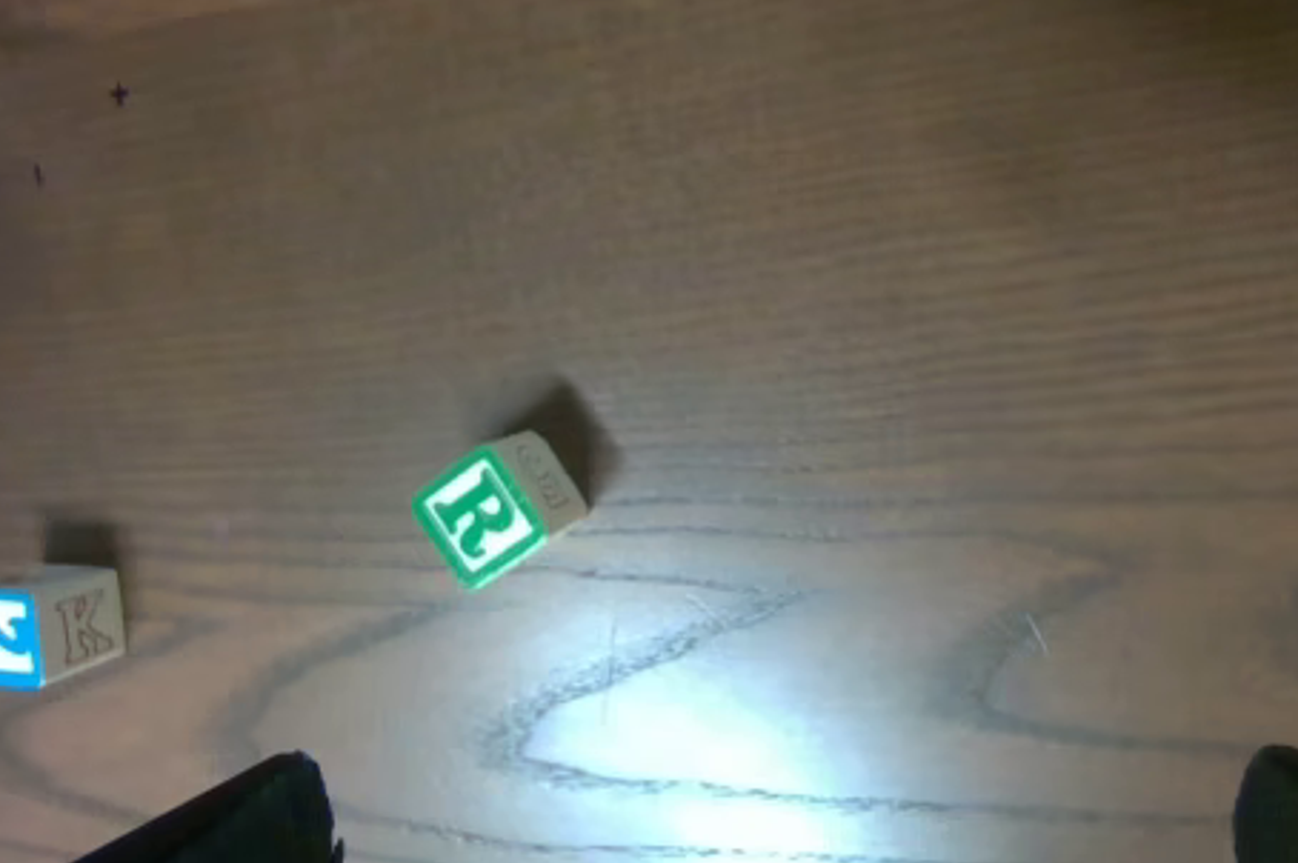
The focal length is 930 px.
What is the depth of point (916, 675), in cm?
25.9
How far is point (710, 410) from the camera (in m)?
0.257
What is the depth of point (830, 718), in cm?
26.5
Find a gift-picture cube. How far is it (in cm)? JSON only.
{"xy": [38, 627], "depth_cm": 27.1}
